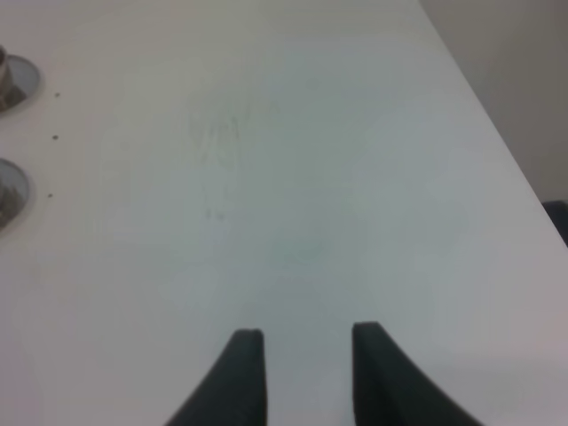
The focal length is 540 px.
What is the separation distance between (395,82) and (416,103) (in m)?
0.040

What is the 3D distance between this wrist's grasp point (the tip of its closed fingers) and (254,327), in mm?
298

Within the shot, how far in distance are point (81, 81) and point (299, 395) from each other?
15.67 inches

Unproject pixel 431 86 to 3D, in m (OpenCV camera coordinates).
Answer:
(0.162, -0.141, 0.604)

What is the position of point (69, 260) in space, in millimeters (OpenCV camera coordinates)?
(-174, 38, 439)

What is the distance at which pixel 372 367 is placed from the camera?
0.314ft

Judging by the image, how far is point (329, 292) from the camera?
0.434 m

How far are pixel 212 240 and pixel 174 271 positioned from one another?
0.042 meters

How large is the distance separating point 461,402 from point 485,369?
34mm

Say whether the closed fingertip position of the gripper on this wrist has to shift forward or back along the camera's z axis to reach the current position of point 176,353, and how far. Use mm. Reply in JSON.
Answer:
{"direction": "forward", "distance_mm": 276}

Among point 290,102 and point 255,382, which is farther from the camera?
point 290,102

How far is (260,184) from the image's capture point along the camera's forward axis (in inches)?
19.71

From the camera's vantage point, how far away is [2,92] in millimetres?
540

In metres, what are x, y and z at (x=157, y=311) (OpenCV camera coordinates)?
(-0.098, 0.074, 0.415)

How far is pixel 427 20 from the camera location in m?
0.682

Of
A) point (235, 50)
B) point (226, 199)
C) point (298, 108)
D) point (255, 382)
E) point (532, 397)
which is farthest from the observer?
point (235, 50)

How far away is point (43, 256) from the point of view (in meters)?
0.439

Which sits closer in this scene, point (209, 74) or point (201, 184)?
point (201, 184)

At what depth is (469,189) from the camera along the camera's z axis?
0.512 m

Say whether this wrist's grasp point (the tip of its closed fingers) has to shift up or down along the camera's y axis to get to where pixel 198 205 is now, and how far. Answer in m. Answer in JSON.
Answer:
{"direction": "up", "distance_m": 0.037}

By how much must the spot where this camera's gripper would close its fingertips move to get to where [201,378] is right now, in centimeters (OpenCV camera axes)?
(-6.3, 8.7, 26.6)

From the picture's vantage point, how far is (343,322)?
0.419m

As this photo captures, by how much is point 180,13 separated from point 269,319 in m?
0.420

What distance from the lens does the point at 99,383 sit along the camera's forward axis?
37.9 cm

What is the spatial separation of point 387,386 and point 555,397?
36.7 cm

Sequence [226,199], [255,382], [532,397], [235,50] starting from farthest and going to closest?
[235,50] → [226,199] → [532,397] → [255,382]

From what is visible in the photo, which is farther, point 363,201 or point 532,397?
point 363,201
